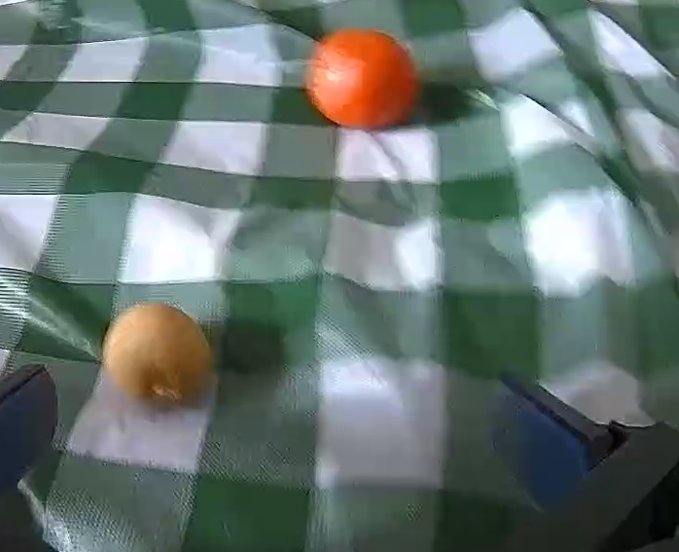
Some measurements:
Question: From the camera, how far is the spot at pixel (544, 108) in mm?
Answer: approx. 242 millimeters

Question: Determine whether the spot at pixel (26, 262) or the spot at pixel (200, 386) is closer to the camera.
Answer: the spot at pixel (200, 386)

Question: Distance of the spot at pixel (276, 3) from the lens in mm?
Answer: approx. 299 millimeters

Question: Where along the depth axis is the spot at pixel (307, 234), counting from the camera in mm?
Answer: approx. 209 millimeters

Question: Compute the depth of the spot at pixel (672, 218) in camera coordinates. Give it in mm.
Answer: approx. 201 millimeters

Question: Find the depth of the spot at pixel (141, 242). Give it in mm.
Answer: approx. 206 millimeters

